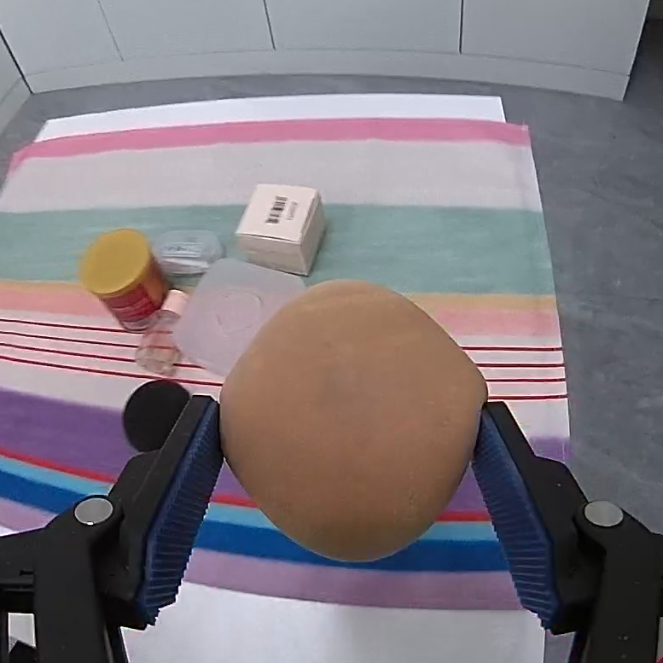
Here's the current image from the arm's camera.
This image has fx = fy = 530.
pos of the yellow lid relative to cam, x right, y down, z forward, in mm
(-160, -8, 349)
